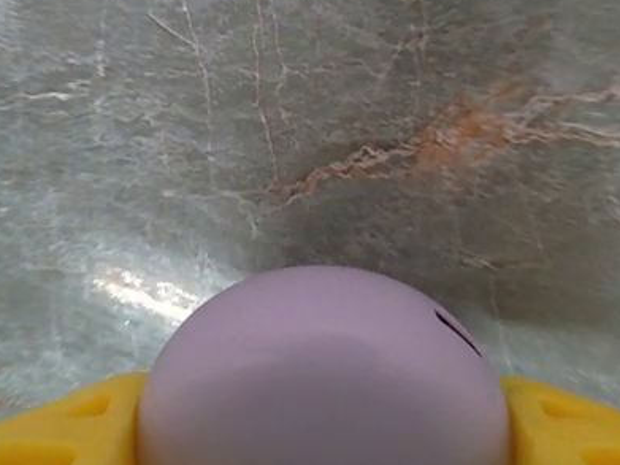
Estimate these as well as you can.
nearer of the spot at pixel (290,243) and the lilac case @ (324,410):
lilac case @ (324,410)
straight-line distance the spot at pixel (279,111) to the spot at pixel (290,243) (inches):
1
depth to the spot at pixel (279,111) (inches):
4
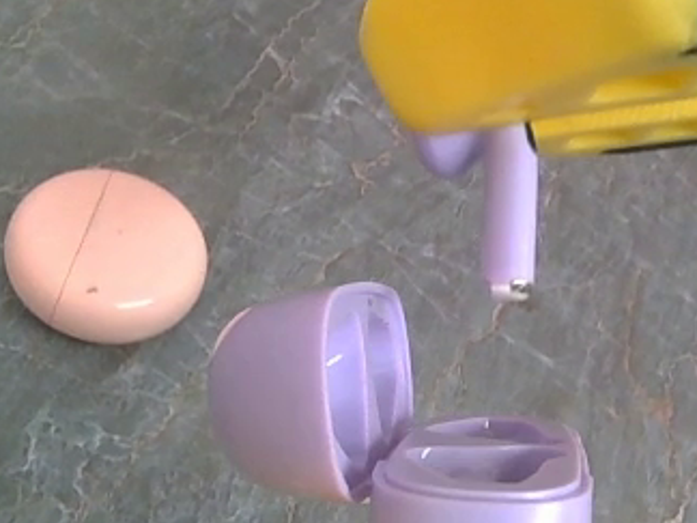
nearer of the spot at pixel (166,373) and the spot at pixel (504,82):
spot at pixel (504,82)
straight-line distance the open lilac case @ (480,496) to the spot at pixel (166,373) (inches):
7
depth to the lilac earbud @ (510,216) (inches):
4
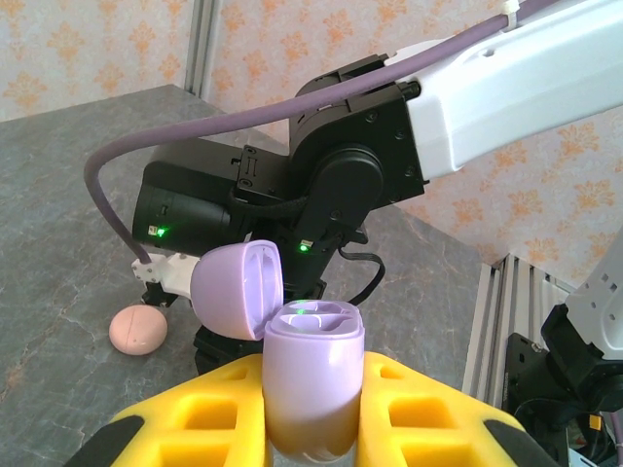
nearer of the spot at pixel (426,120) and the lilac charging case @ (311,389):
lilac charging case @ (311,389)
straight-line distance the spot at pixel (318,103) to the lilac charging case @ (311,389) (inches):
5
depth to the spot at pixel (597,335) (inches):
13
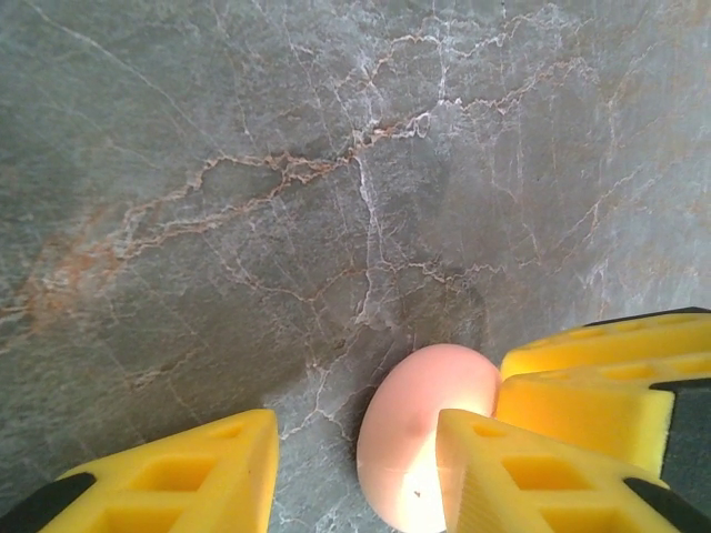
nearer of the spot at pixel (533,230) and the spot at pixel (153,389):
spot at pixel (153,389)
straight-line distance the spot at pixel (440,342) to the spot at pixel (658,49) (inches):
8
depth to the spot at pixel (127,265) (inches):
3
